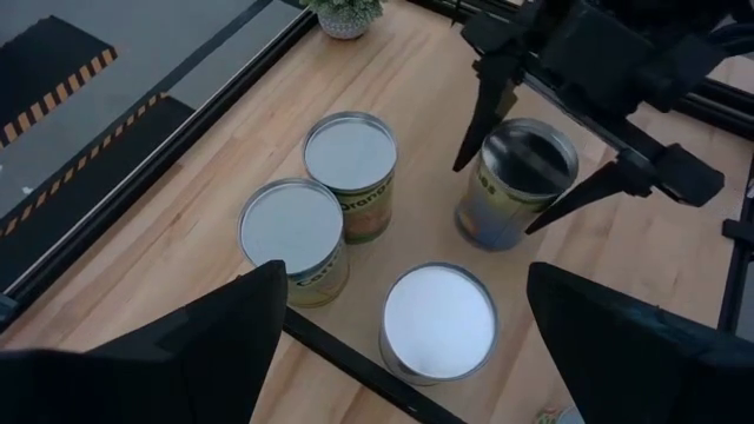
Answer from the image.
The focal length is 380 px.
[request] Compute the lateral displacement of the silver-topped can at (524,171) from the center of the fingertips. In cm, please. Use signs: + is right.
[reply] 9.0
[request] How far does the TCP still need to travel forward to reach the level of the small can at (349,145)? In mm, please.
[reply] 180
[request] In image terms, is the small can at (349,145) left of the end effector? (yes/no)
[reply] yes
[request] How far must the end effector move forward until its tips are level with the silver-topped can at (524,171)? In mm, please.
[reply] 162
